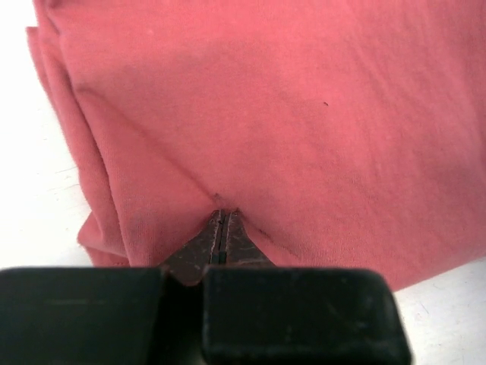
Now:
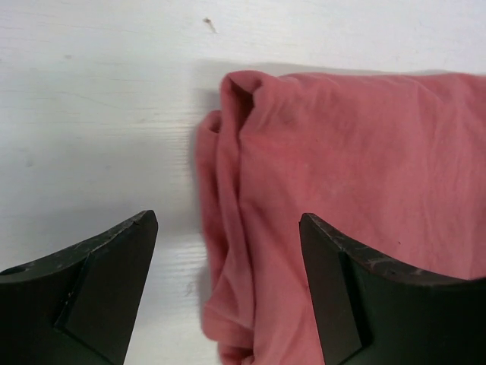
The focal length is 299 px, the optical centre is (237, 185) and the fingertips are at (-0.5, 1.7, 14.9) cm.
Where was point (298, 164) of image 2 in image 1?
[136, 32]
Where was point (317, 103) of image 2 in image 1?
out of view
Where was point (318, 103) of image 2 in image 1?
out of view
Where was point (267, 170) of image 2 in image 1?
[94, 45]
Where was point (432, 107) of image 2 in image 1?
out of view
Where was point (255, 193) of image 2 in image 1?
[86, 76]
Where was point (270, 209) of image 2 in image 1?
[109, 90]
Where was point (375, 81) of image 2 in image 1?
out of view
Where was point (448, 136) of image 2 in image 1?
out of view
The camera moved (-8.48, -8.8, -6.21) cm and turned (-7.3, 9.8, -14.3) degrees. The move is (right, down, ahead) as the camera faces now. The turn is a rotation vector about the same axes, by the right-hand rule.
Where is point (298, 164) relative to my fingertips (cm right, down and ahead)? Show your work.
In image 1: (136, 32)
Lens distortion: small
Without the rotation = (136, 32) rotated by (7.3, -9.8, 14.3) degrees = (118, -64)
Parallax in y = -64 - 164 = -228 px
Pixels from centre = -64 - 185 = -249 px
Depth = (focal length * move down - pixels from centre * move ahead) / parallax = (299 * (-8.8) - (-249) * (-6.21)) / (-228) = (-2631.2 - 1546.29) / (-228) = -4177.49 / (-228) = 18.3 cm
Right of the camera = (x - centre x) * depth / focal length = (298 - 237) * 18.3 / 299 = 3.7 cm
Down from the camera = (y - centre y) * depth / focal length = (164 - 185) * 18.3 / 299 = -1.3 cm
Offset = (right, down, depth) - fingertips = (3.7, -1.3, 18.3) - (-0.5, 1.7, 14.9) = (4.2, -3.0, 3.4) cm
Would closing now pinch that exact spot? no
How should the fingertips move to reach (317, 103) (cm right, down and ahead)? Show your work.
In image 1: out of view, so can't triangulate
Depth ~ 17.7 cm
Right of the camera = (x - centre x) * depth / focal length = (317 - 237) * 17.7 / 299 = 4.7 cm
Down from the camera = (y - centre y) * depth / focal length = (103 - 185) * 17.7 / 299 = -4.9 cm
Offset = (right, down, depth) - fingertips = (4.7, -4.9, 17.7) - (-0.5, 1.7, 14.9) = (5.2, -6.6, 2.8) cm
Would closing now pinch that exact spot? no
